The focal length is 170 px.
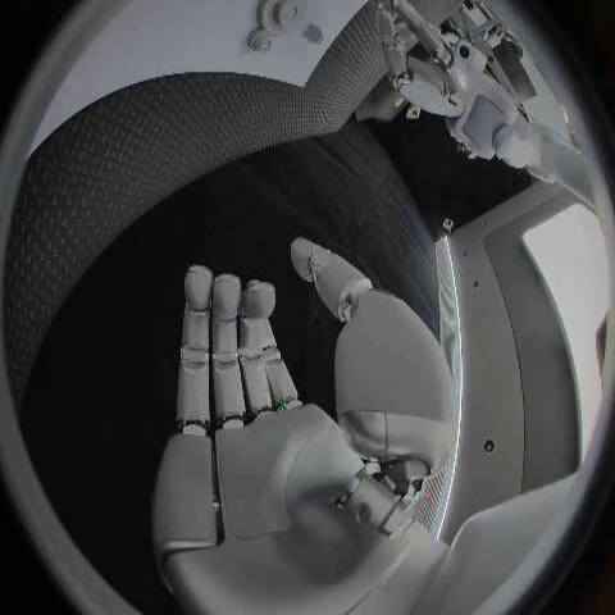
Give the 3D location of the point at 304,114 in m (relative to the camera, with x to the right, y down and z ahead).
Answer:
(0.004, -0.363, 0.309)

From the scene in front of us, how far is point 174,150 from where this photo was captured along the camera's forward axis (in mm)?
141

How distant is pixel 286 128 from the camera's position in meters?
0.310

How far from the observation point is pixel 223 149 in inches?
8.52

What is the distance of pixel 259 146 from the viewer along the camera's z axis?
0.960 ft

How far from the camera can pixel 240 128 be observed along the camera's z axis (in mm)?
208

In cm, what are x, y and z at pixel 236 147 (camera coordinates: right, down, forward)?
(-11.5, -22.3, 24.0)

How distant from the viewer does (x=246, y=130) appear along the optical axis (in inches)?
8.76

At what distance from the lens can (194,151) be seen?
17.0cm

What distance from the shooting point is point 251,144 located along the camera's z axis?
10.45 inches

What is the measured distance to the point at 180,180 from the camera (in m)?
0.185

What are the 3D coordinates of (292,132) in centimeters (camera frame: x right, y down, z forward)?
(-2.4, -34.8, 34.5)
